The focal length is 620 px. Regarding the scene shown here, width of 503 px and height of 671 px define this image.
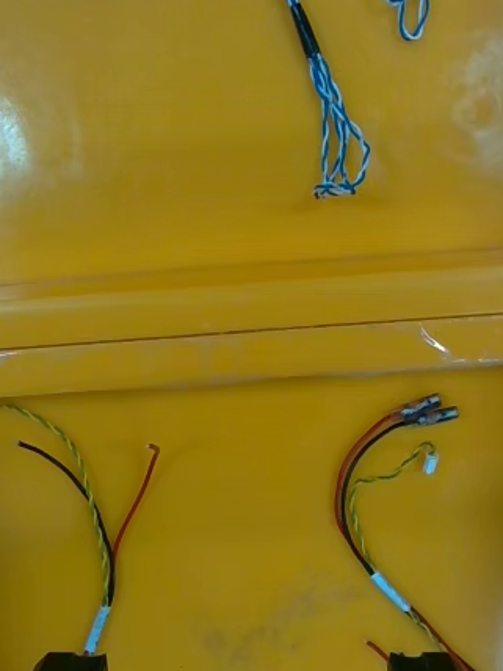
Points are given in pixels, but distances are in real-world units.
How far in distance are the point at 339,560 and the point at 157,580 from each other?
0.269ft

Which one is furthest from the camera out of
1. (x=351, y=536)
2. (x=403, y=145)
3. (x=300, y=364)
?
(x=351, y=536)

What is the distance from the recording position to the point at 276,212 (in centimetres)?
25.3

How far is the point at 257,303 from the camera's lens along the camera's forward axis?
0.635 ft

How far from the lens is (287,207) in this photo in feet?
0.83

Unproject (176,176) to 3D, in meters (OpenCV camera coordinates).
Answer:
(-0.030, -0.063, 0.251)

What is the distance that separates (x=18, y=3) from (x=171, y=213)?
9.8cm

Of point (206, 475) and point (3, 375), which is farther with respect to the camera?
point (206, 475)

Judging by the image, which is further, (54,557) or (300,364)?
(54,557)

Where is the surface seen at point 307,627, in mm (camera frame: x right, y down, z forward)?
(26, 134, 275)

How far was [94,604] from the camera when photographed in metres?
0.27

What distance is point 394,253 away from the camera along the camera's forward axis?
254mm

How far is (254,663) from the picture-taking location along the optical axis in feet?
0.91

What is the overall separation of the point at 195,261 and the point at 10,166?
0.272 ft

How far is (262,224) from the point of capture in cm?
25.3

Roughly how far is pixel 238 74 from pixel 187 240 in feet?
0.22

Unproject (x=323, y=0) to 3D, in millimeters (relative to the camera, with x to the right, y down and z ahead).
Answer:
(28, -128, 242)

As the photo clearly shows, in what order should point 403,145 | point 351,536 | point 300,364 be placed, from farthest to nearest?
point 351,536
point 403,145
point 300,364

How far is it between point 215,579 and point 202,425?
0.07 m

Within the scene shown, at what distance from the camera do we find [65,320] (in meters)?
0.19

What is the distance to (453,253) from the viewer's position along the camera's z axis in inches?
10.00

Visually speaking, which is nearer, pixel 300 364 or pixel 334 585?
pixel 300 364

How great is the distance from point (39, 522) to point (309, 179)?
0.19 m
